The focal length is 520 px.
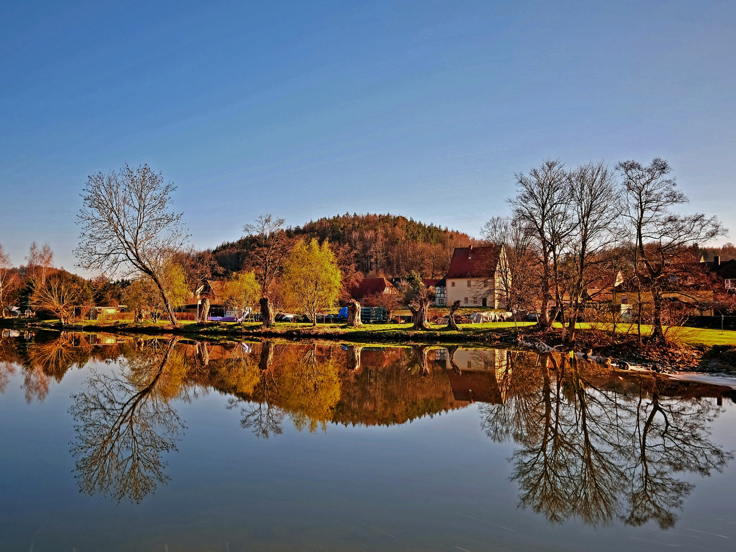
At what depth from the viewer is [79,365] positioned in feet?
62.7

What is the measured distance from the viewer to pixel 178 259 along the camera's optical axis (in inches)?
2160

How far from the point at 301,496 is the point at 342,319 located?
127 ft

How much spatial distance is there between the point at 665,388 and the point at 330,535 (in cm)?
1341

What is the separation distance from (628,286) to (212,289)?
165ft

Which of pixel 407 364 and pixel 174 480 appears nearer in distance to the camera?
pixel 174 480

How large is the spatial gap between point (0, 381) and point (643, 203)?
23.6m

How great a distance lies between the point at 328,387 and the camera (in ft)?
47.0

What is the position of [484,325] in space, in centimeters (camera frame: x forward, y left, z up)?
(3446, -763, -328)

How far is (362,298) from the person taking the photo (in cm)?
6234

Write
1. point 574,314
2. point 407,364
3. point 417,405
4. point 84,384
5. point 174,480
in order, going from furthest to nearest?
1. point 574,314
2. point 407,364
3. point 84,384
4. point 417,405
5. point 174,480

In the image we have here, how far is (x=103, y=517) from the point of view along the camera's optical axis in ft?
19.0

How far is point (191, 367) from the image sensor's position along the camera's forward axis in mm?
18428

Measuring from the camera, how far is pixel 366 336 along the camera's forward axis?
105 feet

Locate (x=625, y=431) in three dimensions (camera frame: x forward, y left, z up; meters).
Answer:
(10.13, -4.93, -2.97)

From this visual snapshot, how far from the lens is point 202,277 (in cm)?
6394

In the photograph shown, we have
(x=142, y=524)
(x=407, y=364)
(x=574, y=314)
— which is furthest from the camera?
(x=574, y=314)

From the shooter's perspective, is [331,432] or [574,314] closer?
[331,432]

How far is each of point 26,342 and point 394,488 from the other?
3027 centimetres

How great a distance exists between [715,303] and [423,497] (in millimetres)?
18482

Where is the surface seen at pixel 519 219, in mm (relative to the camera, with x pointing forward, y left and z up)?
(31096, -8927, 3354)

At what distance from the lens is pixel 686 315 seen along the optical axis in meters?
21.3

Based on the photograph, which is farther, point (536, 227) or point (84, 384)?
point (536, 227)
